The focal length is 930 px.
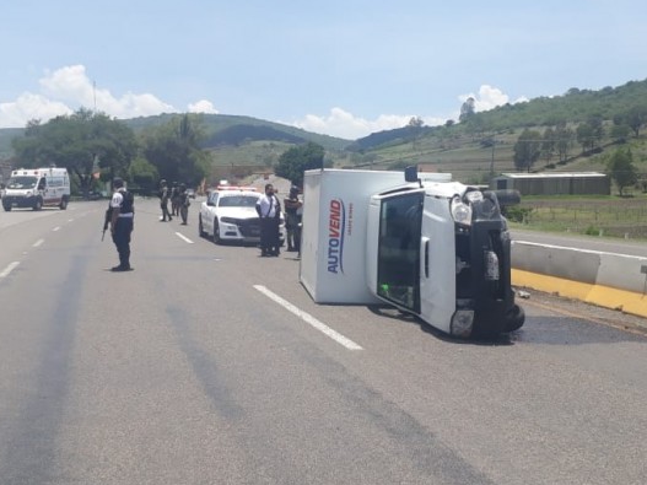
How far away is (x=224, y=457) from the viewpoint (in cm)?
616

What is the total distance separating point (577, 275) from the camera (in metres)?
15.1

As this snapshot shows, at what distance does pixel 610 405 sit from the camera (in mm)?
7773

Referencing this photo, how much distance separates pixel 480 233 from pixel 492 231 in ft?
0.55

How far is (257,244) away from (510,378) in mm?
18643

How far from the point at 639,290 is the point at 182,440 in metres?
8.69

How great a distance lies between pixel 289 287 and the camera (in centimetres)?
1620

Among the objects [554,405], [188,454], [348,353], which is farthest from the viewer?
[348,353]

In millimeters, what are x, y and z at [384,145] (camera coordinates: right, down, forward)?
(2405, -3799, 36450)

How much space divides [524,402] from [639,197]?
6259cm

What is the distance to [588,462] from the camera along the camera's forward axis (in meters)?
6.14

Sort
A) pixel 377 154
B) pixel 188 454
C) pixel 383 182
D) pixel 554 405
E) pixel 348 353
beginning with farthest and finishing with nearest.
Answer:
pixel 377 154 → pixel 383 182 → pixel 348 353 → pixel 554 405 → pixel 188 454

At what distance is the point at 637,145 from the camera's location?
244 feet

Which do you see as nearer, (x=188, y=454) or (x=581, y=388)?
(x=188, y=454)

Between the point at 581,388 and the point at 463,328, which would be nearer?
the point at 581,388

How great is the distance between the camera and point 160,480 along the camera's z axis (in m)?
5.69

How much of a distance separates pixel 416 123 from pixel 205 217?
1406 cm

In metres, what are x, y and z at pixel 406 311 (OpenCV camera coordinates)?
(1.10, 0.91, 12.29)

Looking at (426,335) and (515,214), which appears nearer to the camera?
(426,335)

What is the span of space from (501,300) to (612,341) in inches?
57.6

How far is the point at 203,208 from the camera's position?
30846mm

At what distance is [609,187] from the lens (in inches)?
2629

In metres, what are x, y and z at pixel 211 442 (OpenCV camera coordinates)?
(-0.78, 1.41, 6.51)
